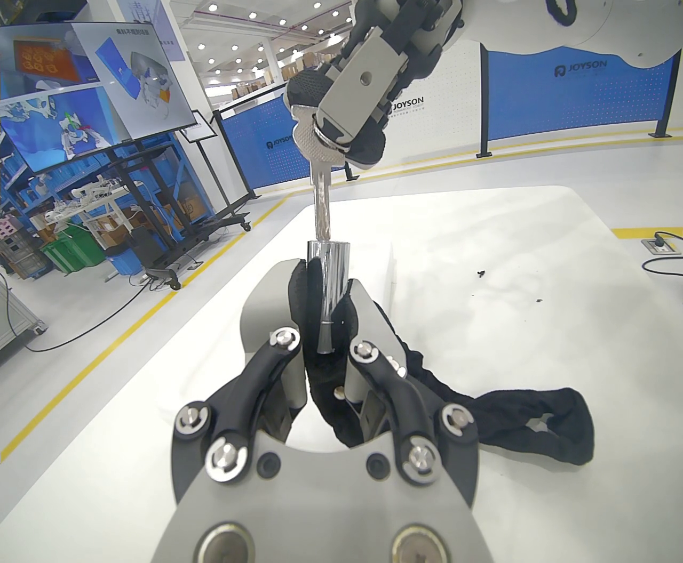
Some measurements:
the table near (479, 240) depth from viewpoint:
40 cm
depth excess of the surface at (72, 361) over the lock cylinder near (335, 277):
143 cm
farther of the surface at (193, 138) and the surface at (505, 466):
the surface at (193, 138)
